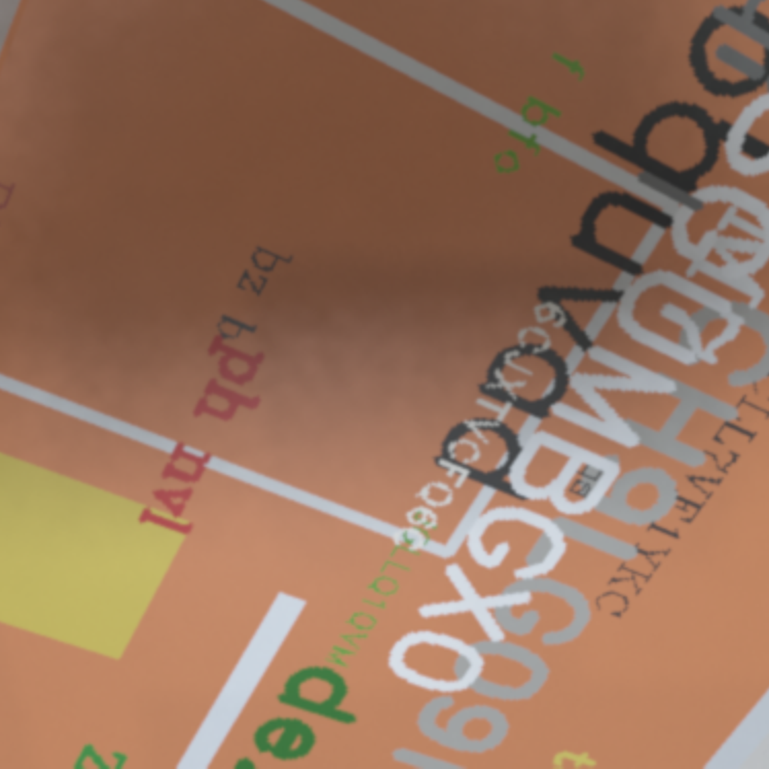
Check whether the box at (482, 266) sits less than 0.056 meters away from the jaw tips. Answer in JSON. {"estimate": true}
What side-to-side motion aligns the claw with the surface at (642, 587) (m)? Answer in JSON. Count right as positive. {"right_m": 0.028}
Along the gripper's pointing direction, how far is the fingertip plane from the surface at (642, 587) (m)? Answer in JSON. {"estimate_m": 0.013}
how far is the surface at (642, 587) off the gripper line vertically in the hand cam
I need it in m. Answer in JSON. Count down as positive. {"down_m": 0.022}
